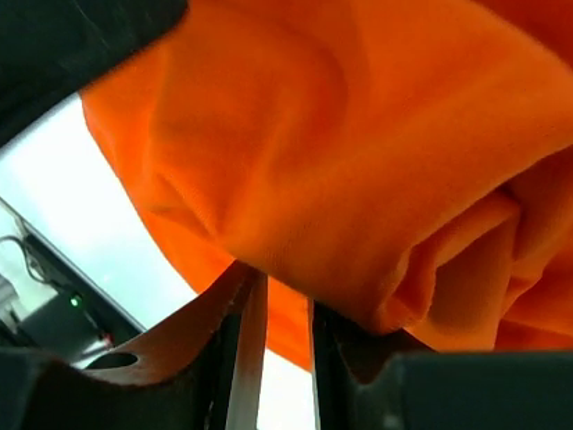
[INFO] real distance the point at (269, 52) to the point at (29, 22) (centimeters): 4.8
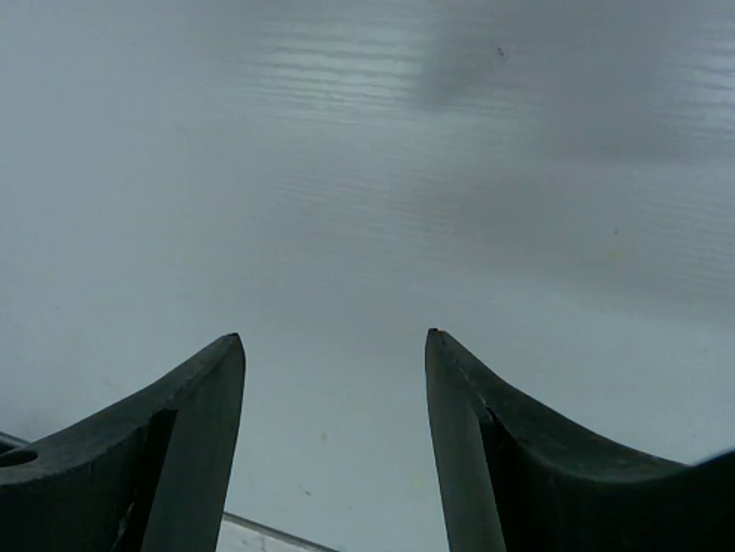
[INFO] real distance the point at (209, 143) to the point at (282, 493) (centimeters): 24.8
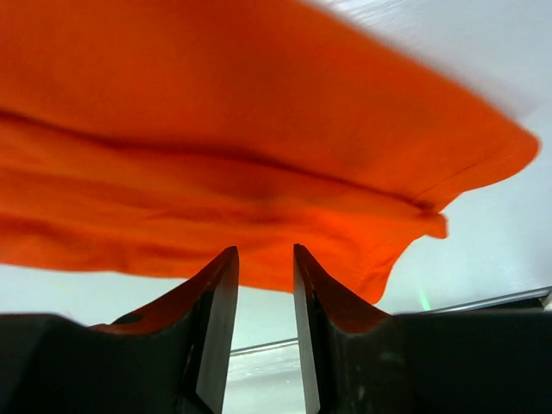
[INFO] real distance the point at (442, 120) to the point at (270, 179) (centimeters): 7.7
